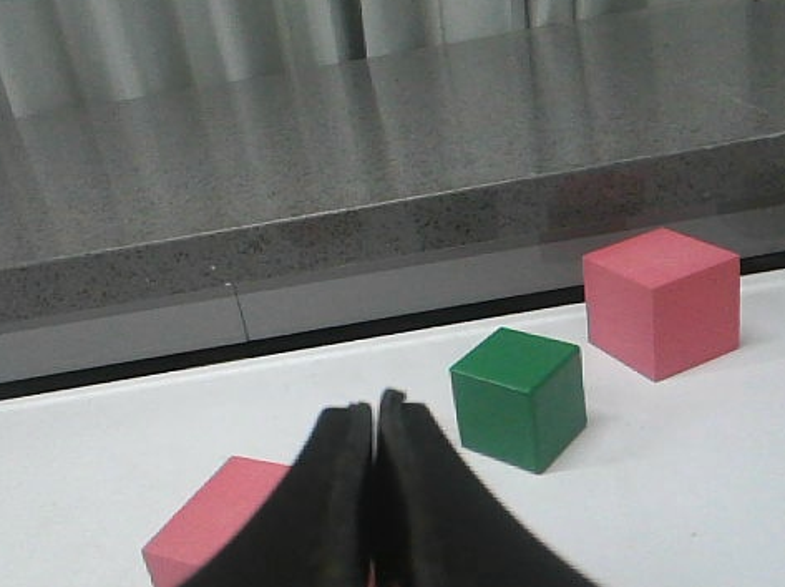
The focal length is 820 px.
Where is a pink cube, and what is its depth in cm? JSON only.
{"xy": [661, 289], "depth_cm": 43.6}
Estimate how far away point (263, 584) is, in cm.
6.9
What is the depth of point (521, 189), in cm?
51.6
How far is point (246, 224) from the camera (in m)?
0.519
